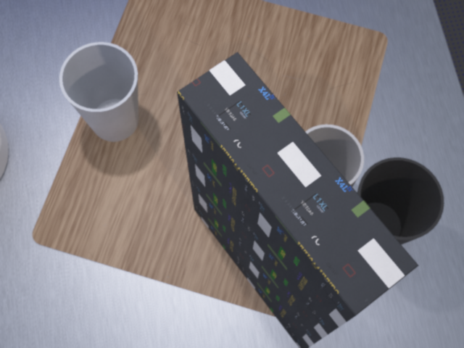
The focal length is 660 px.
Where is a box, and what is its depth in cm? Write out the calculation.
Pixel: (283, 206)
Endpoints: (184, 86), (361, 310)
Span in pixels = √((361 - 184)² + (310 - 86)²) = 285 px
Physical span ≈ 19.4 cm
Distance = focal length · physical span / span in pixels = 660 · 19.4 / 285 = 44.9 cm
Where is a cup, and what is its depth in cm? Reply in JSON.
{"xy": [102, 88], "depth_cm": 76.4}
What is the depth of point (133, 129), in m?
0.769
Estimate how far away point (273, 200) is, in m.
0.441
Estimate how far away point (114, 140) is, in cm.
77.0
